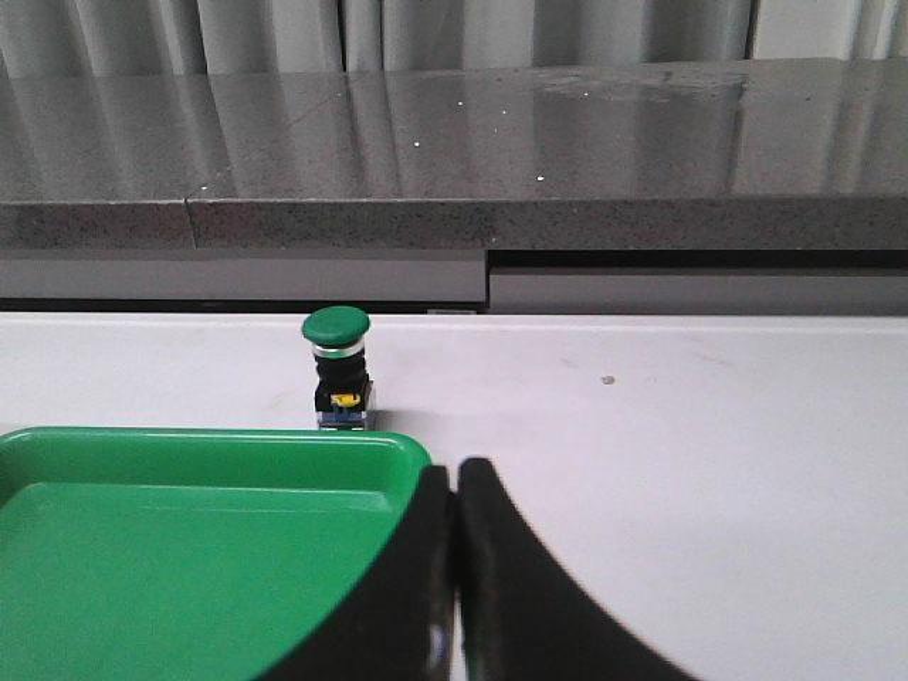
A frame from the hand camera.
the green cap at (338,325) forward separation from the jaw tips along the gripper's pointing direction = 11 inches.
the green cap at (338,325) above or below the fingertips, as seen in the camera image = Above.
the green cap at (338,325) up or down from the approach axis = Down.
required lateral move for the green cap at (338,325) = Left.
